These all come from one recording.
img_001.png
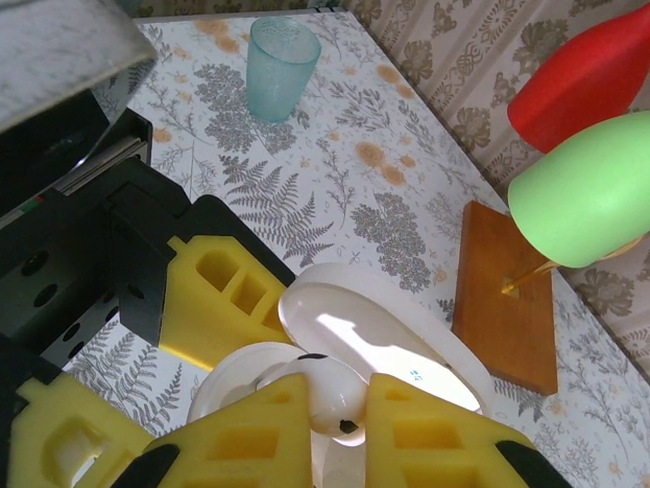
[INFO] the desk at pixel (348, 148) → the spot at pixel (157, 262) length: 44.4cm
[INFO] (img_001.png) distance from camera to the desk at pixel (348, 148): 52.2cm
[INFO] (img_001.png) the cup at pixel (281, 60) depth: 41.3cm
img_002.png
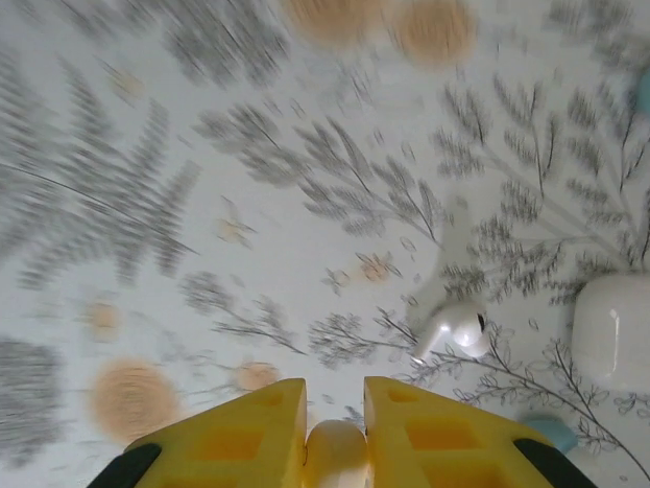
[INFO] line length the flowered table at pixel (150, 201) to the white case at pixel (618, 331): 19.3cm
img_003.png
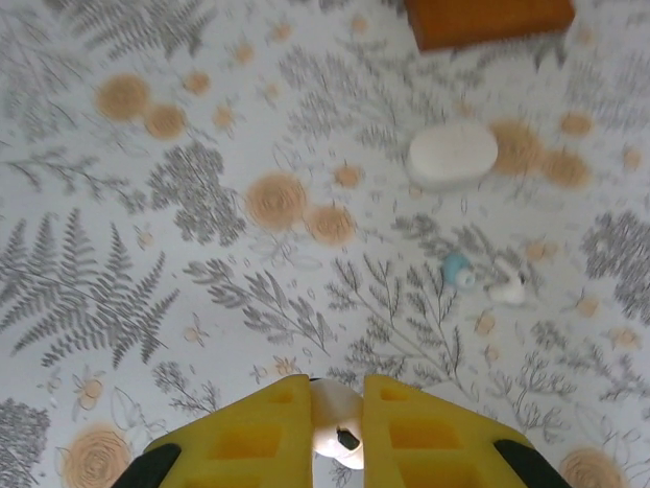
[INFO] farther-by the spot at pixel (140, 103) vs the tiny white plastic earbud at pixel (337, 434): 22.4cm
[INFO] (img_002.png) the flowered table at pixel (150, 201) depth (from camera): 17.3cm
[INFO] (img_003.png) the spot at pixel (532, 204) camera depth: 28.2cm
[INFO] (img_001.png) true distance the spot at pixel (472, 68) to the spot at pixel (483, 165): 13.7cm
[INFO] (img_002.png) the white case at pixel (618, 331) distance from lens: 15.0cm
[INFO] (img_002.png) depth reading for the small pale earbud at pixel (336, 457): 7.9cm
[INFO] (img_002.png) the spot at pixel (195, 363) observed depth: 17.8cm
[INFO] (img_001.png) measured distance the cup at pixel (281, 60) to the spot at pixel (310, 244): 19.0cm
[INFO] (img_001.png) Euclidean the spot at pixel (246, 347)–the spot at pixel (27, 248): 5.3cm
